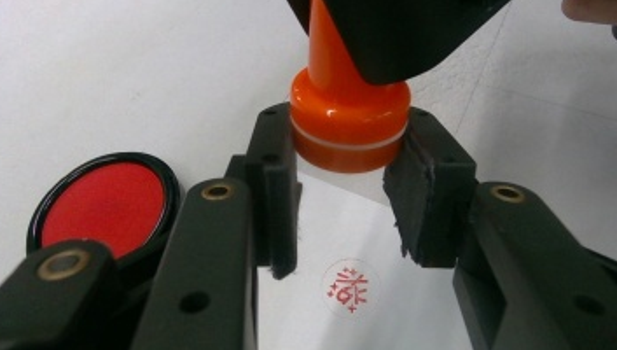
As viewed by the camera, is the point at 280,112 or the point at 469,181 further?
the point at 280,112

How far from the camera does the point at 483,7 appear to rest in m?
0.064

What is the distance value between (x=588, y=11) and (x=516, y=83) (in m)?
0.048

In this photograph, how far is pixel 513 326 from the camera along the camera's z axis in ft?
0.196

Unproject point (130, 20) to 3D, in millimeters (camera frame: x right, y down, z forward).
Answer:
(-131, -114, 279)

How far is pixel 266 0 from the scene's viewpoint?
0.273m

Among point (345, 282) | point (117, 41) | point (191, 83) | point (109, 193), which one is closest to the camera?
point (345, 282)

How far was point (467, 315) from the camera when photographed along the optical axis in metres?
0.079

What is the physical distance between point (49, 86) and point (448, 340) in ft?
0.889

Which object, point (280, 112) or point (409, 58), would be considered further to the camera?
point (280, 112)

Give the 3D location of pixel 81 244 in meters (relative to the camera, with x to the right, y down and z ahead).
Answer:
(-0.037, 0.011, 0.063)

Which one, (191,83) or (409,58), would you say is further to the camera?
(191,83)

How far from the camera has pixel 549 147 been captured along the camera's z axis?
0.177m

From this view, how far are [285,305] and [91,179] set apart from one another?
11.2cm

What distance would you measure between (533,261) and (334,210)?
0.115 meters

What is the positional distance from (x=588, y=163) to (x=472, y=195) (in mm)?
128

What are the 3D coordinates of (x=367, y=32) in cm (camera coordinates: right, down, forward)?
(1.0, -2.3, 6.2)

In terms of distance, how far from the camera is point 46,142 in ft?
0.717

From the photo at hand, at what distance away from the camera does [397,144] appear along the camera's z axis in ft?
0.327

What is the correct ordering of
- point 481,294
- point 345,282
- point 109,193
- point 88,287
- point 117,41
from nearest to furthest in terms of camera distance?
point 88,287, point 481,294, point 345,282, point 109,193, point 117,41

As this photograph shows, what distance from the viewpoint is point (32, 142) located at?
220mm

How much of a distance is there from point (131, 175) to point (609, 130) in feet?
0.755

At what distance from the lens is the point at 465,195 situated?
0.084 meters
